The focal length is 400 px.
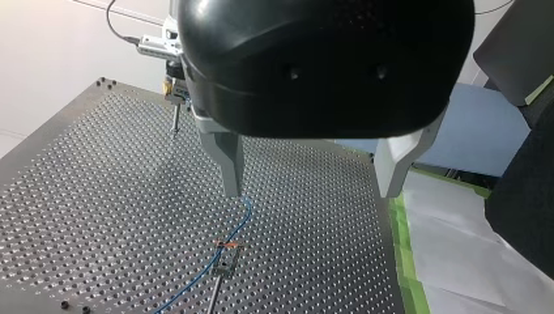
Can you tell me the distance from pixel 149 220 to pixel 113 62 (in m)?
1.073

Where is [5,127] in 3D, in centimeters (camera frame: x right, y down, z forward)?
(-123.7, -18.8, 178.3)

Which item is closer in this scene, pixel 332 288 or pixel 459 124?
pixel 332 288

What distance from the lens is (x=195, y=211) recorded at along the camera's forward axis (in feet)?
2.533

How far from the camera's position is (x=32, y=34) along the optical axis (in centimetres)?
152.6

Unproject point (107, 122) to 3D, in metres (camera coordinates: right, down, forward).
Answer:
(-0.405, -0.110, 0.929)

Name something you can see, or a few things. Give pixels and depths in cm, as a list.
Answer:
- clip (225, 259): 53.5 cm
- thin post (216, 291): 56.2 cm

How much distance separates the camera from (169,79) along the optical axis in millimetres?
862

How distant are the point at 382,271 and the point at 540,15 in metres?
1.091

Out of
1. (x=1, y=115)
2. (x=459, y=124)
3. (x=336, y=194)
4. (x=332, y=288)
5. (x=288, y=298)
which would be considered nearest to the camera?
(x=288, y=298)

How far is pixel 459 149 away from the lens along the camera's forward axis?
1.182 metres

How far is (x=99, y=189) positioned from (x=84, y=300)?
0.244 metres

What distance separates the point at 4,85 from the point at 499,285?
6.279 ft

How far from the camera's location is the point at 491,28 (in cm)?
138.5

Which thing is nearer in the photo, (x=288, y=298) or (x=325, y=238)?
(x=288, y=298)

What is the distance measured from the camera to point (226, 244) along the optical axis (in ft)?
1.717

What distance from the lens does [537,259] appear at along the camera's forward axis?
925 millimetres

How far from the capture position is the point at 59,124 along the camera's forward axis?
2.870 feet
